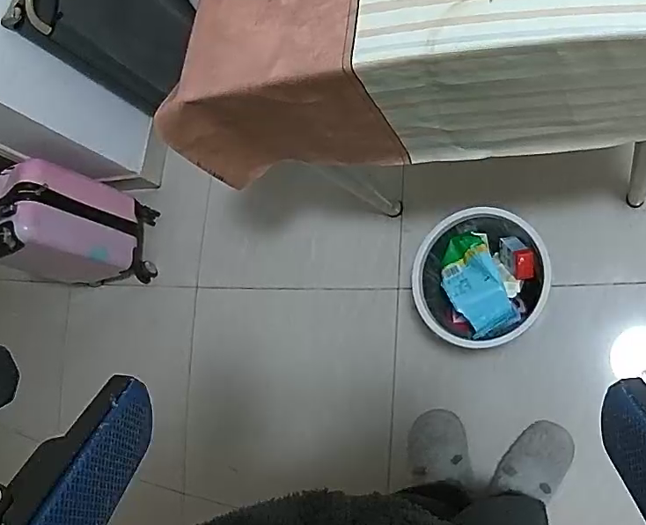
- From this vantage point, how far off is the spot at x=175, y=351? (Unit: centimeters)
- 144.8 centimeters
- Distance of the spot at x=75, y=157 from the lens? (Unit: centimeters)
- 142.1 centimeters
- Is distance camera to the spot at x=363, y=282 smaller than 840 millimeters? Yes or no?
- no
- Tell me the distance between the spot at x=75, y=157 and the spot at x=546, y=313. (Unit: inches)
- 51.0 inches
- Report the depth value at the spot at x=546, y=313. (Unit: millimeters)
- 1074 millimeters
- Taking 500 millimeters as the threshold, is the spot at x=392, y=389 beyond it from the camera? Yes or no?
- yes
